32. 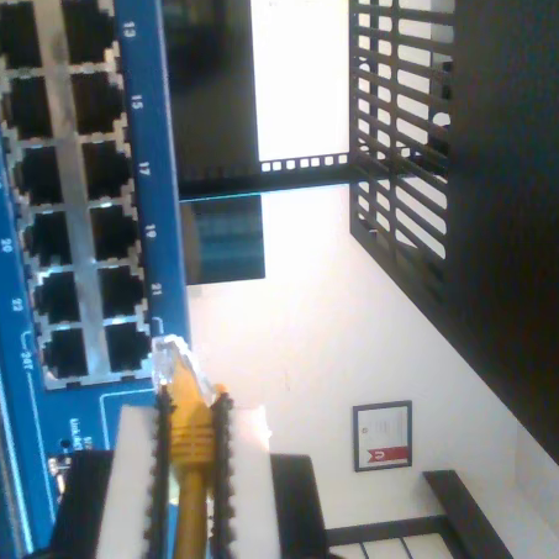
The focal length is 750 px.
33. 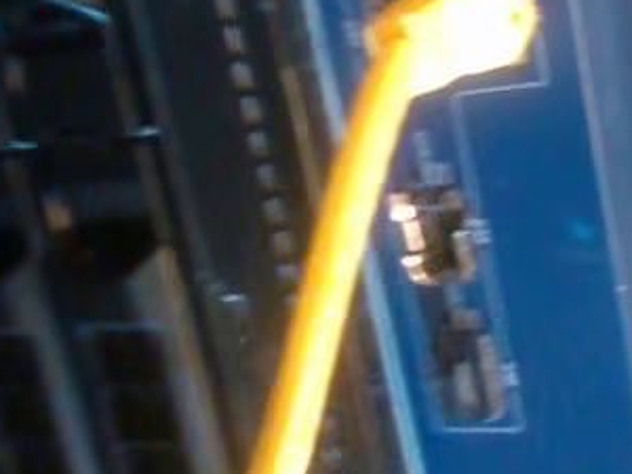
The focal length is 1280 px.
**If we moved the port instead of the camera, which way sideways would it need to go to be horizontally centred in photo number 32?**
Right

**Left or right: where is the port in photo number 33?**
Right

